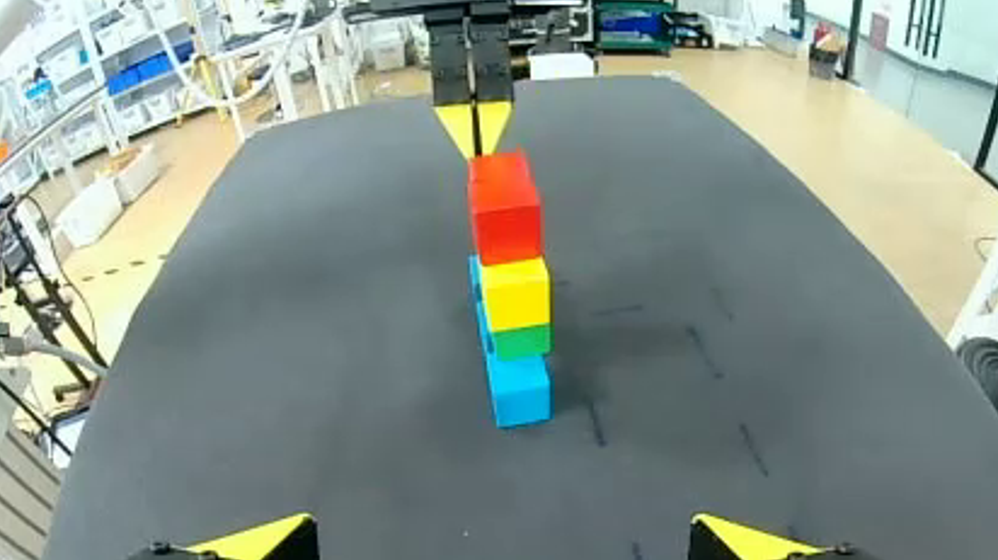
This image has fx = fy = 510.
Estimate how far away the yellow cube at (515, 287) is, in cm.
24.8
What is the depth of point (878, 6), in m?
2.778
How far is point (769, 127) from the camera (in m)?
2.438
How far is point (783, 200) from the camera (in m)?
0.441
